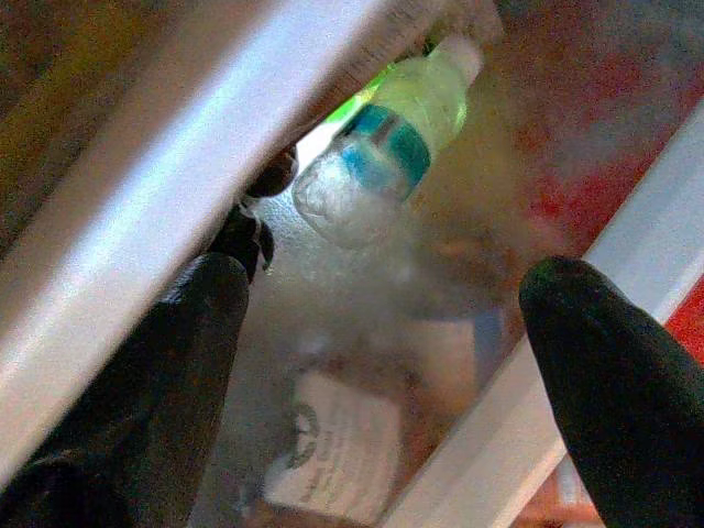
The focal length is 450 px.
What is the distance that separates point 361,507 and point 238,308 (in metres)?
0.195

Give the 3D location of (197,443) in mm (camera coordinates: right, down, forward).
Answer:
(-25, 29, 70)

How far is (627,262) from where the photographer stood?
162 mm

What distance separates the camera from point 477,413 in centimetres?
17.1

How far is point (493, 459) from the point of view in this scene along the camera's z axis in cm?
16.0

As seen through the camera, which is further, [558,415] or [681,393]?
[558,415]

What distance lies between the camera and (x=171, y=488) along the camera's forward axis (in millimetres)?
64

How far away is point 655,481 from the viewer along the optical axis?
62 millimetres

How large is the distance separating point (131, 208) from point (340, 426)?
23.1 cm

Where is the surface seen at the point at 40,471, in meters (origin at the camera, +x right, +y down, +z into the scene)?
(-0.038, 0.025, 0.053)

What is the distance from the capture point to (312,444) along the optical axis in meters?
0.248

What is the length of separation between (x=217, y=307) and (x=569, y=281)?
66 millimetres

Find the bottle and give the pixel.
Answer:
(387,142)

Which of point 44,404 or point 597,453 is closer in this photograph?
point 44,404

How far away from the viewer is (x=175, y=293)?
0.250 ft

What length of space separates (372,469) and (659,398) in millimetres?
217

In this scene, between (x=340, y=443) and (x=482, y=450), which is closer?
(x=482, y=450)

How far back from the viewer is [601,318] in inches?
2.91
